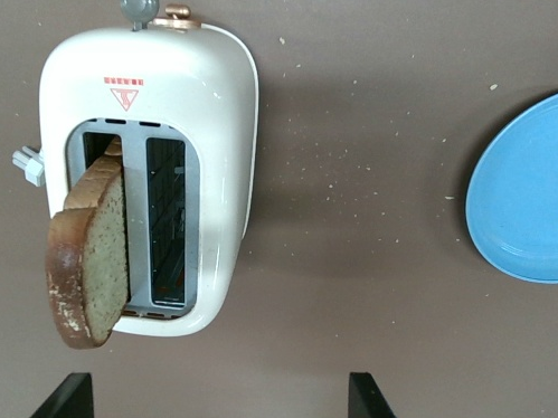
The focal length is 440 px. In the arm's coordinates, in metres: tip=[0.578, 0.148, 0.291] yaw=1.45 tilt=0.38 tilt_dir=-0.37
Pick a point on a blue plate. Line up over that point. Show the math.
Blue plate: pixel (542, 184)
Going straight down, the gripper lands at: (267, 150)
Error right in the image ≈ 0.268 m
Error up in the image ≈ -0.030 m
Image right, in the arm's axes = (cos(yaw), sin(yaw)) = (cos(1.45), sin(1.45)) = (0.121, 0.993)
Image up, in the arm's axes = (-sin(yaw), cos(yaw)) = (-0.993, 0.121)
Move = error right × image right + error up × image up = 0.268 × (0.121, 0.993) + (-0.030) × (-0.993, 0.121) = (0.062, 0.262) m
New position = tip + move = (0.578, 0.148) + (0.062, 0.262) = (0.640, 0.410) m
Distance to move = √(0.062² + 0.262²) = 0.269 m
Lined up before the move (within 0.02 m)? 0.269 ≥ 0.02, so no
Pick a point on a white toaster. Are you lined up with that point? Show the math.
White toaster: pixel (196, 102)
Going straight down, the gripper lands at: (267, 150)
Error right in the image ≈ -0.034 m
Error up in the image ≈ 0.078 m
Image right, in the arm's axes = (cos(yaw), sin(yaw)) = (cos(1.45), sin(1.45)) = (0.121, 0.993)
Image up, in the arm's axes = (-sin(yaw), cos(yaw)) = (-0.993, 0.121)
Move = error right × image right + error up × image up = -0.034 × (0.121, 0.993) + 0.078 × (-0.993, 0.121) = (-0.082, -0.024) m
New position = tip + move = (0.578, 0.148) + (-0.082, -0.024) = (0.496, 0.124) m
Distance to move = √((-0.082)² + (-0.024)²) = 0.085 m
Lined up (within 0.02 m)? 0.085 ≥ 0.02, so no
